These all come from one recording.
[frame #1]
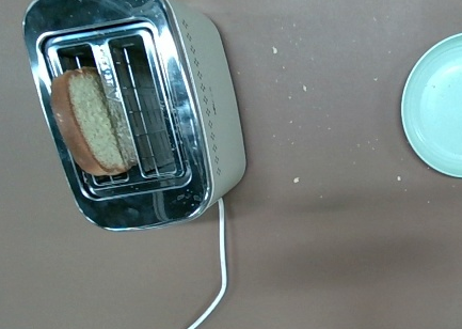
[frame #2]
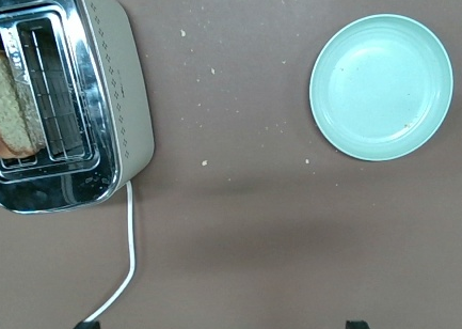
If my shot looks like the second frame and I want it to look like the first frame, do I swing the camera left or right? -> Left.
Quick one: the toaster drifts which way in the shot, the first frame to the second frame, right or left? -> Left.
